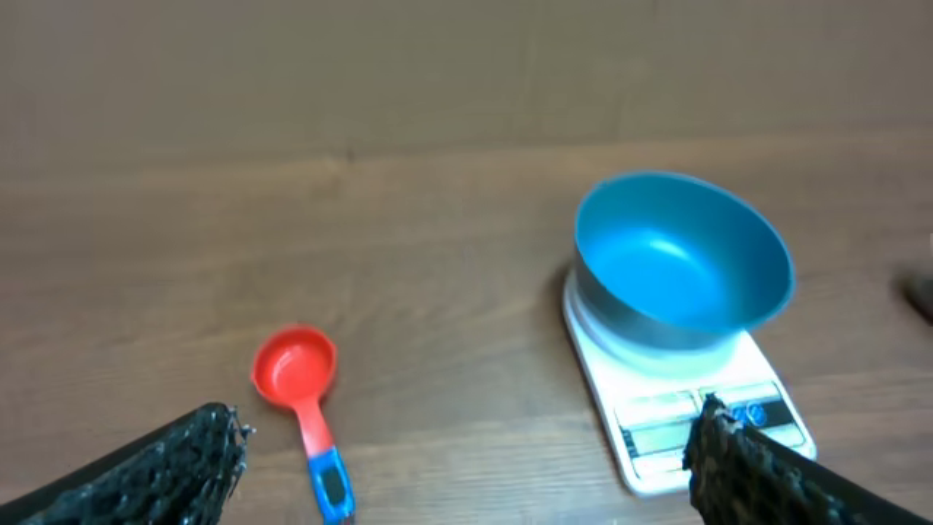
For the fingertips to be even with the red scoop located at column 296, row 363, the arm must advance 9.5 in.
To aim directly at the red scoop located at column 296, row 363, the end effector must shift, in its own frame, down.
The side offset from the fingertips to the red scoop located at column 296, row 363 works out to 5.6 in left.
